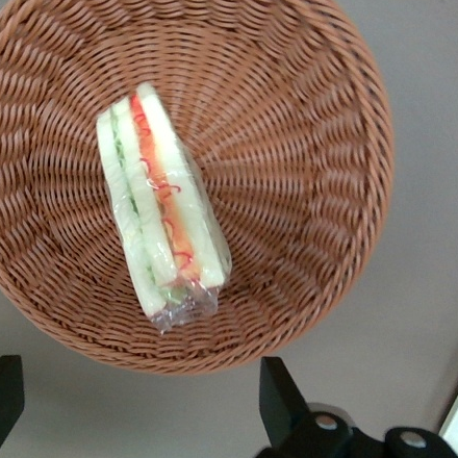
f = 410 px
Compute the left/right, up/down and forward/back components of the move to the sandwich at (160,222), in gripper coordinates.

Right by 0.5 cm, up by 4.8 cm, forward by 6.8 cm.

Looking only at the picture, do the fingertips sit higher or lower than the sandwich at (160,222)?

Lower.

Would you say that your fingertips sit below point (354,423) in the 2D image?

No.

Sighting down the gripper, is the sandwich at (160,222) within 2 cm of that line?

No.

